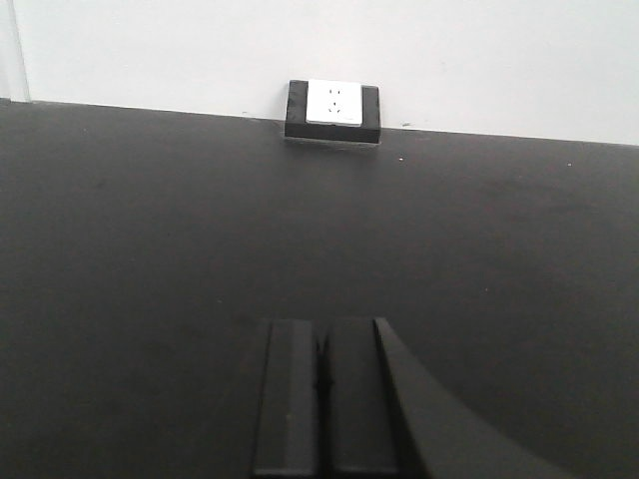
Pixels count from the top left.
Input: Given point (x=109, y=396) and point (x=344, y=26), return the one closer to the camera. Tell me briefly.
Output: Going with point (x=109, y=396).
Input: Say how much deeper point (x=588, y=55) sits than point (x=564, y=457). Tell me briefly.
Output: By about 49.2 cm.
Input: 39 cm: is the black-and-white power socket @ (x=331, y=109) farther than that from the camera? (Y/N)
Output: Y.
